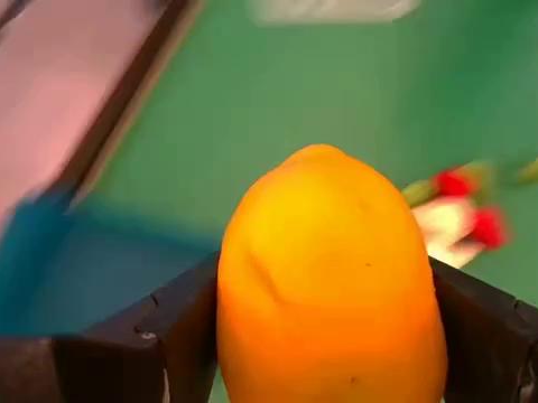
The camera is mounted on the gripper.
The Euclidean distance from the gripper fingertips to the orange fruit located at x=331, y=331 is 40 millimeters.
